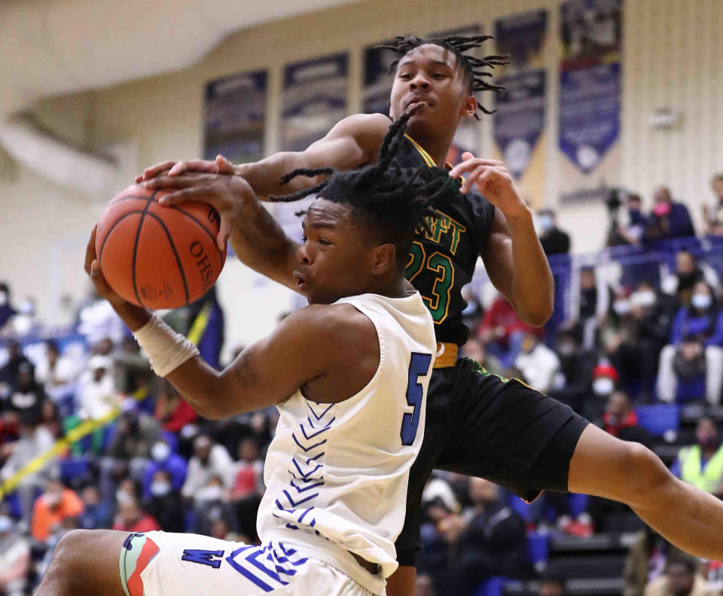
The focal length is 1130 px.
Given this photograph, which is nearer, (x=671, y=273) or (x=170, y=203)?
(x=170, y=203)

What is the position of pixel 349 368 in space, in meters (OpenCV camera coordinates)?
(-0.03, 0.19, 3.09)

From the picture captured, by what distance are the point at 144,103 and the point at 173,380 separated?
17.4m

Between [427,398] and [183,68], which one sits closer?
[427,398]

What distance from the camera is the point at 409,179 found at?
3359 millimetres

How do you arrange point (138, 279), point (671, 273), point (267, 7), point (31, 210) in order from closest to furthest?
point (138, 279) < point (671, 273) < point (267, 7) < point (31, 210)

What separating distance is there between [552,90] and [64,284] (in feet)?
29.6

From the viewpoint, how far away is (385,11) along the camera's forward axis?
56.6 ft

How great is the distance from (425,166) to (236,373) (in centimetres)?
110

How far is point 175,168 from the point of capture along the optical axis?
11.1 feet

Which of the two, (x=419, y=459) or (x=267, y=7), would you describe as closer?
(x=419, y=459)

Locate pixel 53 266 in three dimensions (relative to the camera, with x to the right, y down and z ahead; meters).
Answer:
(-5.33, -0.55, 19.66)

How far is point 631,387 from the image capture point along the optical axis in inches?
430

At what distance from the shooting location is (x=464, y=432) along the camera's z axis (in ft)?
12.7

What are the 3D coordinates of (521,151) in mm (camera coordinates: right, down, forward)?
(2226, -2042, 15781)

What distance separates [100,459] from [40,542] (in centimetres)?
160

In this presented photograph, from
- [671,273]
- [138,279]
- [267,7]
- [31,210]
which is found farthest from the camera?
[31,210]

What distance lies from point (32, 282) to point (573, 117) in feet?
33.3

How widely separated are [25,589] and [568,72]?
9554 millimetres

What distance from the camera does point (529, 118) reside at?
51.8 feet

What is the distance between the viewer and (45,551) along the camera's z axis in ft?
39.8

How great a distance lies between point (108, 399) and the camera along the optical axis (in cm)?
1452

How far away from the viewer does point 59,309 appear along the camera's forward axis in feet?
64.0
